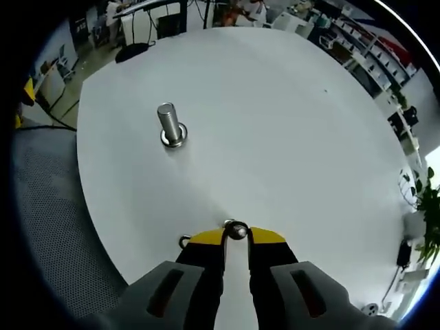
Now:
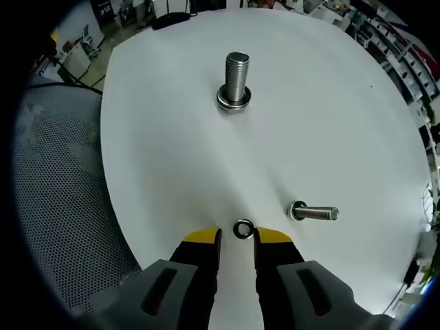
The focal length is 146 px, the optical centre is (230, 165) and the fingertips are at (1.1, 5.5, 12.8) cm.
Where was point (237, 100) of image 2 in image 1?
[176, 138]
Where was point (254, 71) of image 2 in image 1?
[200, 100]
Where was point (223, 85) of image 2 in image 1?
[162, 129]
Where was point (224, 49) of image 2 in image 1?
[174, 83]
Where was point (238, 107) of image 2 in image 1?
[178, 144]
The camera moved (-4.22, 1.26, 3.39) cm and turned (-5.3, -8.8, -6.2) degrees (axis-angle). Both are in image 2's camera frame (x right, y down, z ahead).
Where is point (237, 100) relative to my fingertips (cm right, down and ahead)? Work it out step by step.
In image 1: (176, 138)
Lens distortion: too large to triangulate
Depth by eye: about 13.8 cm
Right of the camera: about 0.7 cm
Down from the camera: about -6.6 cm
From the fingertips = (right, down, depth) - fingertips = (0.7, -6.6, 13.8) - (1.1, 5.5, 12.8) = (-0.4, -12.1, 1.0) cm
Between the fingers? no
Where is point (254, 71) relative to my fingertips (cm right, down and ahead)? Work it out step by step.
In image 1: (200, 100)
Lens distortion: too large to triangulate
Depth by eye: about 17.6 cm
Right of the camera: about 3.3 cm
Down from the camera: about -13.4 cm
From the fingertips = (right, down, depth) - fingertips = (3.3, -13.4, 17.6) - (1.1, 5.5, 12.8) = (2.2, -18.9, 4.8) cm
Between the fingers? no
